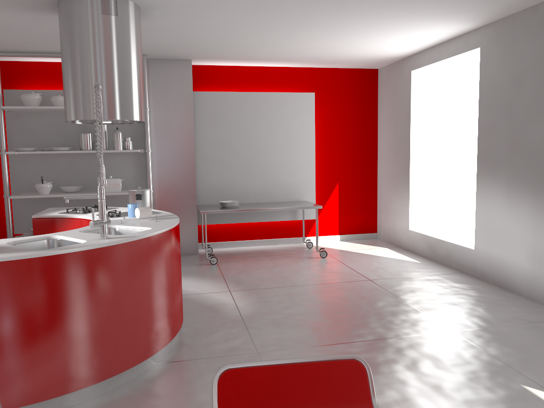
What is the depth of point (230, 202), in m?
6.068
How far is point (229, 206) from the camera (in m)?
6.074
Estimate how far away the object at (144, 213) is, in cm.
352.5
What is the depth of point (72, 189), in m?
5.824
